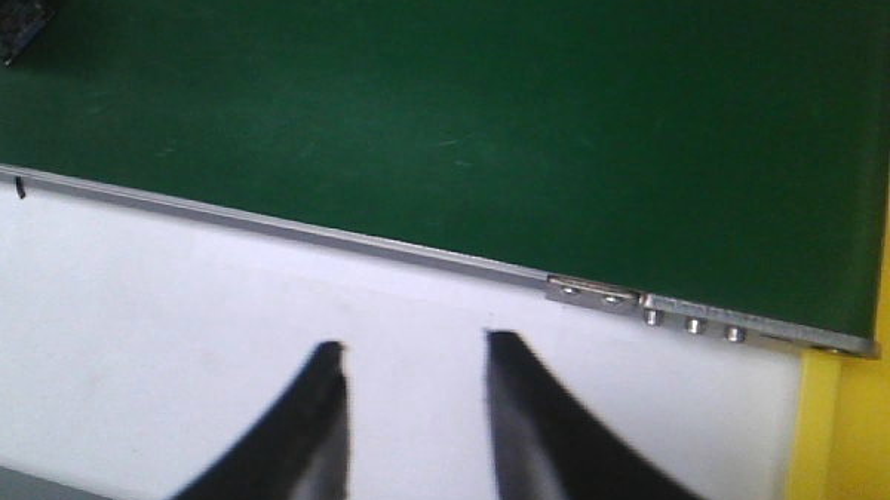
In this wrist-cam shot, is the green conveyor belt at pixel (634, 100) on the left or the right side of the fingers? Right.
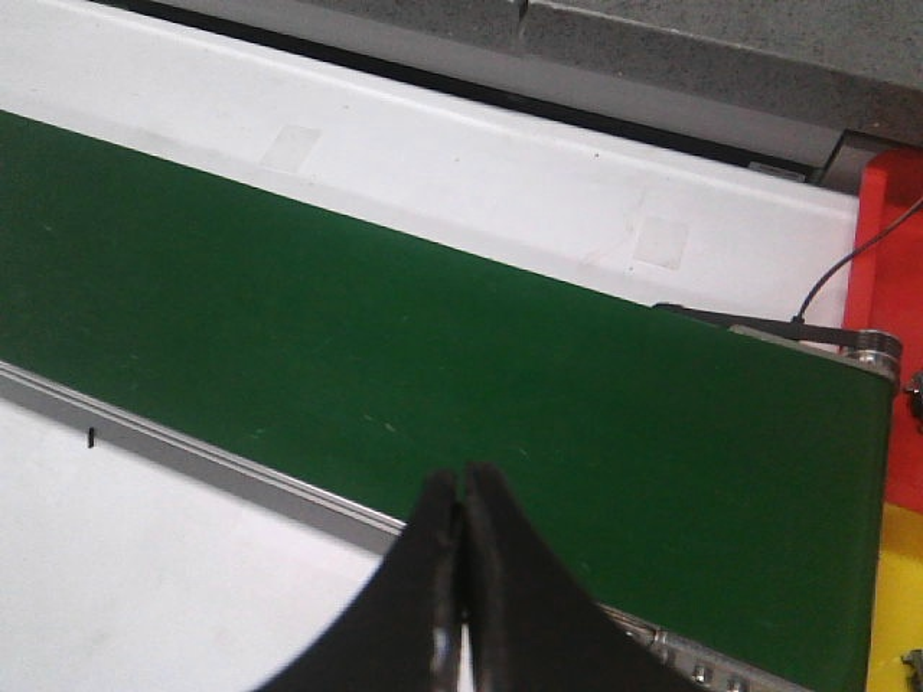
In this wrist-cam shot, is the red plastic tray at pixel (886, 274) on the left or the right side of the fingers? Right.
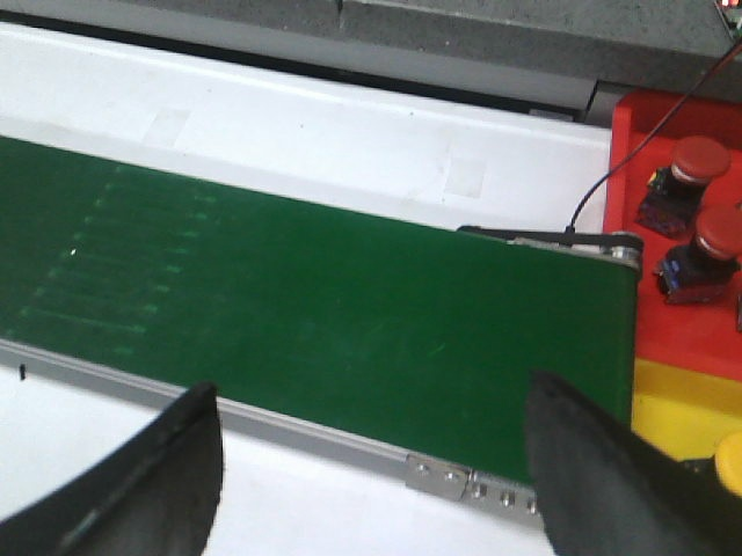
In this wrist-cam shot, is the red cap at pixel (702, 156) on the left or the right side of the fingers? Right.
